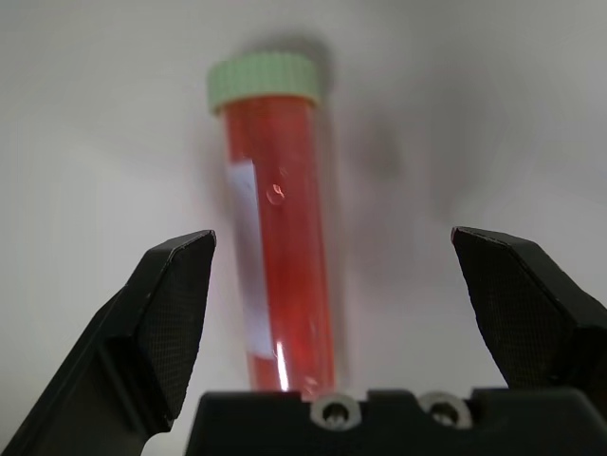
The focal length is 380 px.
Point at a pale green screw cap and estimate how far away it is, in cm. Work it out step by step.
Location: (256, 75)
Endpoints: (208, 85), (317, 75)
Size in pixels = sqrt((317 - 208)^2 + (85 - 75)^2) = 109 px
True size: about 3.2 cm
Depth = focal length * true size / size in pixels = 380 * 3.2 / 109 = 11.2 cm
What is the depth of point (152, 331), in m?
0.065
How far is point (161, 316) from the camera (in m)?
0.068
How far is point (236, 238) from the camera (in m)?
0.114
